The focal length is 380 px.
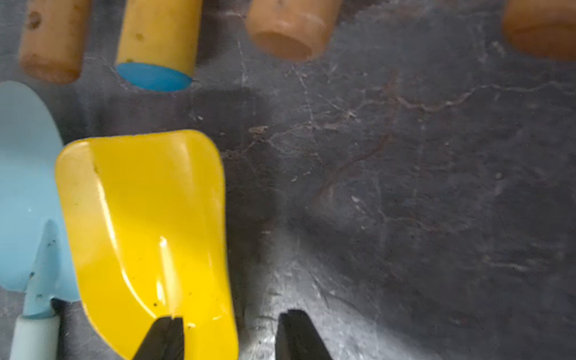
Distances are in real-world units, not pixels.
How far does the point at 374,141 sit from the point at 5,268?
0.172 meters

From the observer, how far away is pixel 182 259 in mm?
129

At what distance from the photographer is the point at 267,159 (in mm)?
136

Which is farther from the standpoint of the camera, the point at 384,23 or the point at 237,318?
the point at 237,318

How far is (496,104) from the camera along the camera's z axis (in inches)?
4.54

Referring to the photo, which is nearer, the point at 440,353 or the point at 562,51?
the point at 562,51

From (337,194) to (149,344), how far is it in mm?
71

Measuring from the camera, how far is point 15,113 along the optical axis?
148 millimetres

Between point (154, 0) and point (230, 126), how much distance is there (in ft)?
0.161

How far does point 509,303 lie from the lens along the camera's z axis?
0.120 metres

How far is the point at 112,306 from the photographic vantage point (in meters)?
0.143

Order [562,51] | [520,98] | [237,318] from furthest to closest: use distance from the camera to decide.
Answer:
[237,318] → [520,98] → [562,51]

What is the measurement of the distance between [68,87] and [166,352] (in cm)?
12.9

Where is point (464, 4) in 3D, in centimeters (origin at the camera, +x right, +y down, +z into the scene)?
(5.0, -4.7, 11.4)

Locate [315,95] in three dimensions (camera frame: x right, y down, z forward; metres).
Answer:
(0.008, -0.027, 0.129)

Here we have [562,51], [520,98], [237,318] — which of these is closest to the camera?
[562,51]

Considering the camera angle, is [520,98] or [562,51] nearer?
[562,51]

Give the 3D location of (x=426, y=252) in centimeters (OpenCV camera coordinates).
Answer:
(3.9, 1.9, 12.5)

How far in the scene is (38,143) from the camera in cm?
14.9

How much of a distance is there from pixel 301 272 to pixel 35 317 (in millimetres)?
118

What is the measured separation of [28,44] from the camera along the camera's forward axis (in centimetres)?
11.9

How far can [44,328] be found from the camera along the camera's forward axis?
0.523 feet

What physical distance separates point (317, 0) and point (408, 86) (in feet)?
0.142
